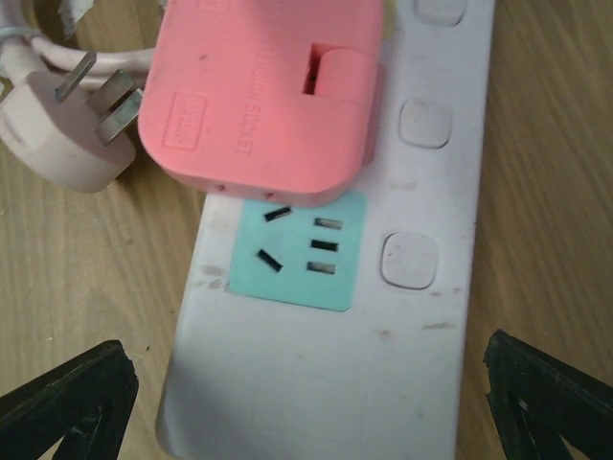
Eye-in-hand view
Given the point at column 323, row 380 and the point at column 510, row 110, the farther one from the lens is the point at column 510, row 110.
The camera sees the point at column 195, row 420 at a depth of 95 mm.
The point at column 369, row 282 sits 102 mm from the camera.
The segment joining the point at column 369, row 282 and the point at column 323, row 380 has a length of 29 mm.
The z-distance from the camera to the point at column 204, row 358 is 98 mm.
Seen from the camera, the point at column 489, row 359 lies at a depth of 93 mm.
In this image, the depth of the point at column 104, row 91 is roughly 122 mm.
